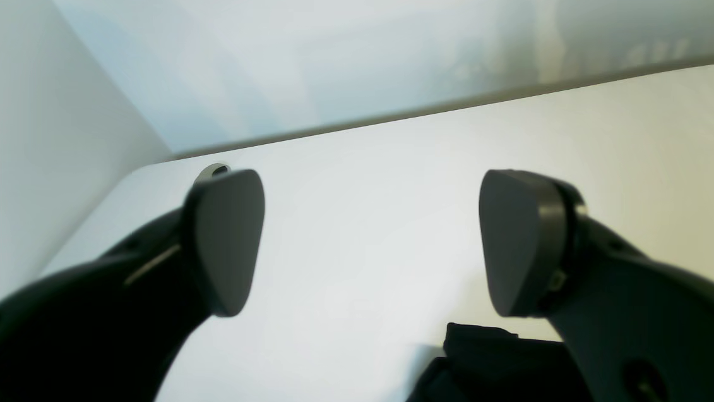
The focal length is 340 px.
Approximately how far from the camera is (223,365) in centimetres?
35.5

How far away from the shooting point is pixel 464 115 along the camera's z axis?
1.714 ft

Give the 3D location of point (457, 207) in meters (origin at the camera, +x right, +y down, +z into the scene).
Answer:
(0.118, 0.008, 0.394)

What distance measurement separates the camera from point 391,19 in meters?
0.542

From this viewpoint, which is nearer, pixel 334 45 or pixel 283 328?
pixel 283 328

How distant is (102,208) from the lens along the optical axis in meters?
0.664

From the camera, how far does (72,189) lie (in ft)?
2.103

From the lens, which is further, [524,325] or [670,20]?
[670,20]

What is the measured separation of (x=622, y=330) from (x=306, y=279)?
36.3 centimetres

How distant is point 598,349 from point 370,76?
1.958ft

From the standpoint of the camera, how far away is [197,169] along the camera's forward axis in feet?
2.143

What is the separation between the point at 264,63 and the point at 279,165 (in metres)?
0.189

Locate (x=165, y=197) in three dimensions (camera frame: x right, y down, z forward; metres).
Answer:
(-0.328, -0.005, 0.615)

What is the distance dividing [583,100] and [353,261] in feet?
1.253

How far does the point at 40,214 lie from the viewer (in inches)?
23.57

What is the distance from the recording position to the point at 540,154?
1.342ft

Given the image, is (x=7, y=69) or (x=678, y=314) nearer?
(x=678, y=314)

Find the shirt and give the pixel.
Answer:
(493, 387)
